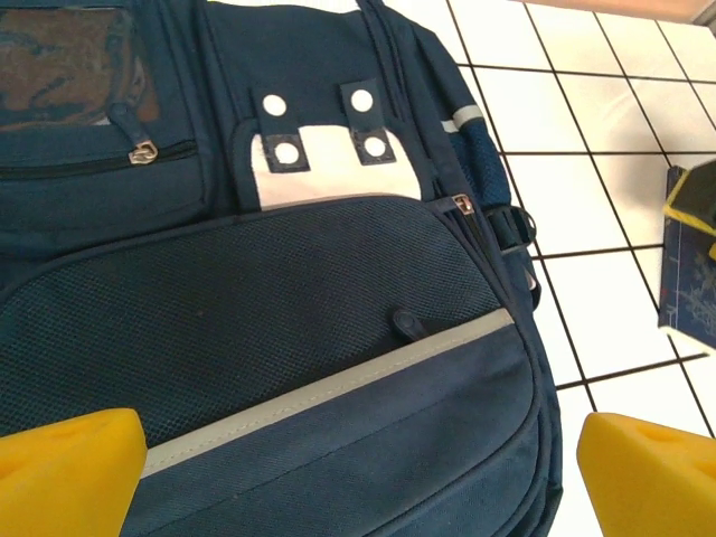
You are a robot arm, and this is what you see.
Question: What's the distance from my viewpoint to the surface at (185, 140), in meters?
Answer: 0.246 m

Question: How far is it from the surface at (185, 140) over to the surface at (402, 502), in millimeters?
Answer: 217 mm

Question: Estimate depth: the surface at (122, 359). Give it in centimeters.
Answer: 18.9 cm

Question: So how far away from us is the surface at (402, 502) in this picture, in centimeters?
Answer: 19.6 cm

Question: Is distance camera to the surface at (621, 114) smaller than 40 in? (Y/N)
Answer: Y

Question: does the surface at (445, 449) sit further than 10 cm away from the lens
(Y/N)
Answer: Y

